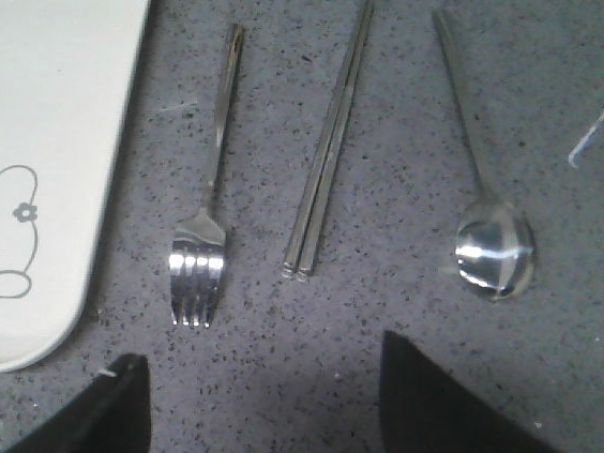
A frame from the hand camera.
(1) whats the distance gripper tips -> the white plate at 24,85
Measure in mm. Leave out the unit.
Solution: 253
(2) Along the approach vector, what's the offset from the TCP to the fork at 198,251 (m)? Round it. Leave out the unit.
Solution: 0.13
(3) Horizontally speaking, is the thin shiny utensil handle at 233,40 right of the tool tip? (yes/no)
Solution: No.
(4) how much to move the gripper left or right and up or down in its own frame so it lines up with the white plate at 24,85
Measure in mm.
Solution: 134 to the left and 50 up
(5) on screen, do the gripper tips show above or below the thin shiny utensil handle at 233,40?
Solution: Below.
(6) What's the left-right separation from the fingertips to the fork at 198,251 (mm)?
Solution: 32 to the left
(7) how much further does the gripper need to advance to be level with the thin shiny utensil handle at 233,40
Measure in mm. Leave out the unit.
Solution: 234
